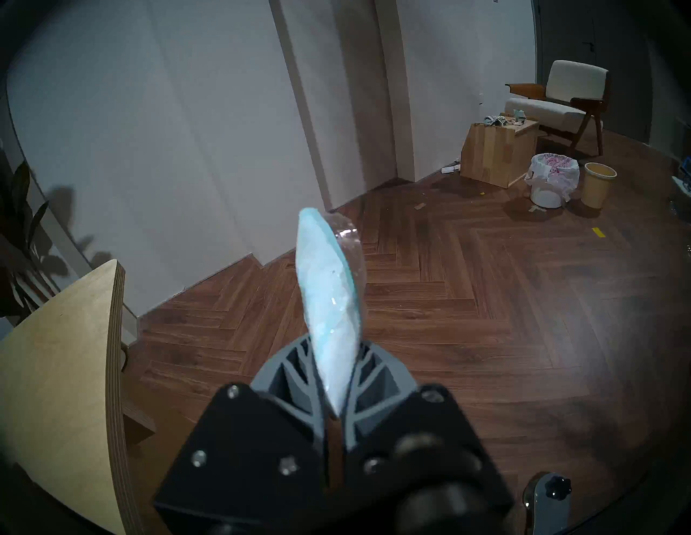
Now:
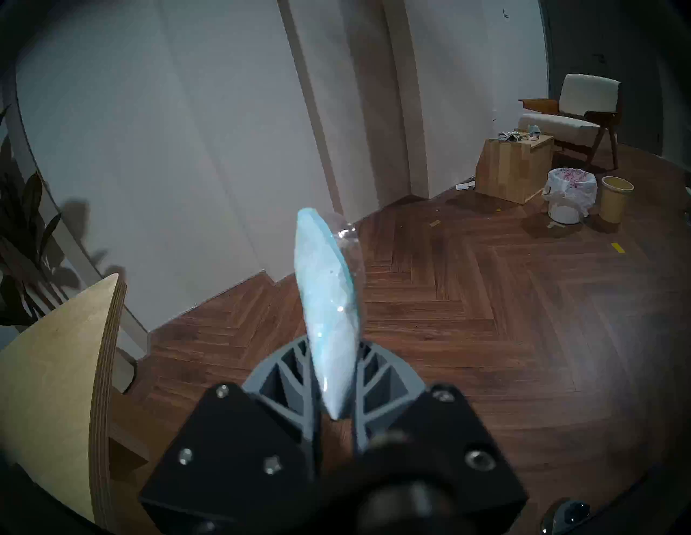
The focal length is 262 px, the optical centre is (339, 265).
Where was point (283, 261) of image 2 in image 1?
[271, 246]
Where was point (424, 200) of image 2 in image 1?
[410, 183]
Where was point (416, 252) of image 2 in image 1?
[401, 235]
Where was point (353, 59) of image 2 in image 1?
[340, 41]
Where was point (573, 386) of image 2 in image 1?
[550, 363]
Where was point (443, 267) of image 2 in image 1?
[427, 249]
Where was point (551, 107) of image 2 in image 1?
[538, 92]
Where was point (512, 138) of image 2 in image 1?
[497, 123]
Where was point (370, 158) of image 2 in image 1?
[356, 141]
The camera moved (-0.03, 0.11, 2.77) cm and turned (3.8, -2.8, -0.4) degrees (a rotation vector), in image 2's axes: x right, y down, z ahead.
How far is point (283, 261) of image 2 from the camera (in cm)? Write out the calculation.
Match in image 1: (271, 246)
Lens distortion: small
Without the rotation = (271, 246) rotated by (-3.8, 2.8, 0.4) degrees = (285, 263)
Disparity in x = 285 − 283 = 2 px, too small to triangulate
Depth ≈ 151.2 cm
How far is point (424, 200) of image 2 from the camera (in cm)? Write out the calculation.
Match in image 1: (410, 183)
Lens distortion: small
Without the rotation = (410, 183) rotated by (-3.8, 2.8, 0.4) degrees = (423, 201)
Disparity in x = 423 − 424 = -1 px, too small to triangulate
Depth ≈ 194.3 cm
